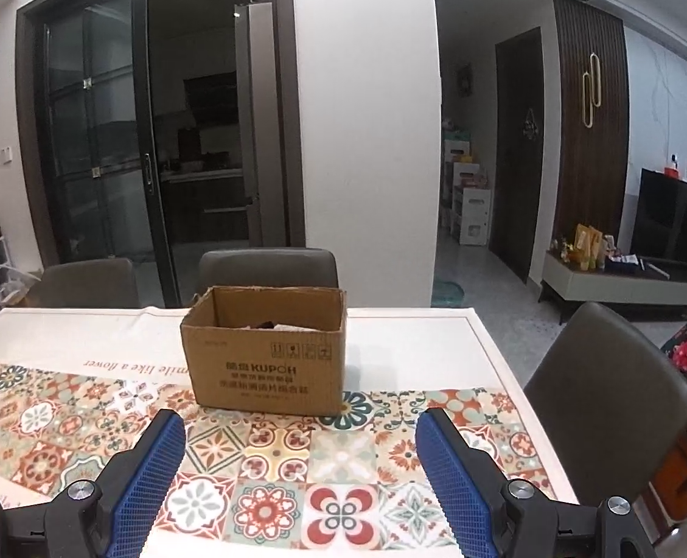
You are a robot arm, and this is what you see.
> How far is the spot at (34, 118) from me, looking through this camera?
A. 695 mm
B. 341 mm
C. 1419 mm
C
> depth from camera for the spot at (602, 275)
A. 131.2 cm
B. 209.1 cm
B
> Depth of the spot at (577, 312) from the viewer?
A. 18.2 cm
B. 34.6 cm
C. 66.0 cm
C
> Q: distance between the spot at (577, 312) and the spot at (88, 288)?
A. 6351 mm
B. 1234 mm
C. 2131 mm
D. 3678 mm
B
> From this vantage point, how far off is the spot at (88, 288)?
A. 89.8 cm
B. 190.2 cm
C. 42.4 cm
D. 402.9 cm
A
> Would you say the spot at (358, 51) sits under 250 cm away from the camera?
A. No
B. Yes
B
